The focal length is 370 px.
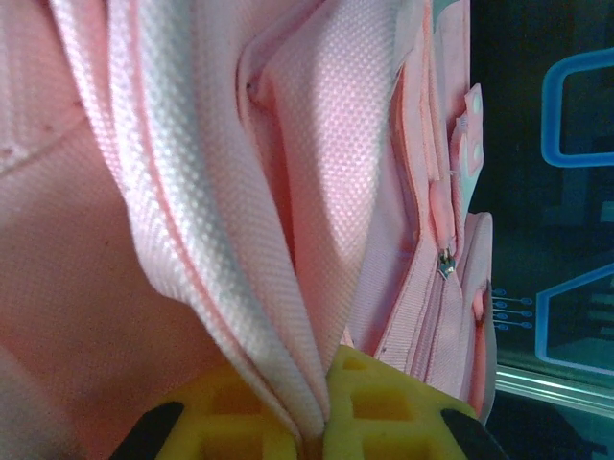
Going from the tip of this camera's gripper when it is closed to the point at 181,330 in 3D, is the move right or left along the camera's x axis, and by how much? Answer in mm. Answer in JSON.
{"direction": "left", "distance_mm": 27}

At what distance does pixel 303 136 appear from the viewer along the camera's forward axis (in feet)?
0.227

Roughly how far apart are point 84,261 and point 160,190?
1.09 inches

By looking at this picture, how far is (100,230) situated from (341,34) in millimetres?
57

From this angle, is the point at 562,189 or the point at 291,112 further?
the point at 562,189

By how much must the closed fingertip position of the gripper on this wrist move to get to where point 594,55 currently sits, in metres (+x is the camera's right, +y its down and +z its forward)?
(0.266, -0.197, 0.252)

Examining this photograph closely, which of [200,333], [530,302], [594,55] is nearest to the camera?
[200,333]

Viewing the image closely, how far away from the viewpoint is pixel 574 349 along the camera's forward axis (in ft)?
2.171

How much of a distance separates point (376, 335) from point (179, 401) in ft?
0.337

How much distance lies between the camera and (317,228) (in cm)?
7.1

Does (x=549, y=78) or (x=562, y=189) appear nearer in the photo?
(x=549, y=78)

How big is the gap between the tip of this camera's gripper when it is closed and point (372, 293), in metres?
0.065

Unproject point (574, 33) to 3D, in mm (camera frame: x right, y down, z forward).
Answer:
(245, -180, 339)

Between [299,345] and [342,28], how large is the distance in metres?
0.058

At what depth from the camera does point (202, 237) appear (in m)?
0.053

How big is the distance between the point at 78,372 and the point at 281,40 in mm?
75

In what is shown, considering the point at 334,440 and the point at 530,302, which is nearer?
the point at 334,440

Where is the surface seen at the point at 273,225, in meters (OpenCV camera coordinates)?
(-0.005, -0.001, 0.062)

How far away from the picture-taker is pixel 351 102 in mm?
68

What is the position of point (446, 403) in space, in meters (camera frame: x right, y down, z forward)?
(0.024, 0.030, 0.064)

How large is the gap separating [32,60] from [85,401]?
61 mm

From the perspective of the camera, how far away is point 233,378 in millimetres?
71

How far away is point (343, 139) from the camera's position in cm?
6.9

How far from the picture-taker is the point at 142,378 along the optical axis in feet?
0.256

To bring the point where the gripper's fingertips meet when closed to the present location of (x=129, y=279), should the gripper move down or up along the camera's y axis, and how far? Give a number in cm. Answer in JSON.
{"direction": "up", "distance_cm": 2.5}

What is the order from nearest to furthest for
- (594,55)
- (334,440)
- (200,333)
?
(334,440)
(200,333)
(594,55)

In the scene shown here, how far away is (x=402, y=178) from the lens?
0.170 m
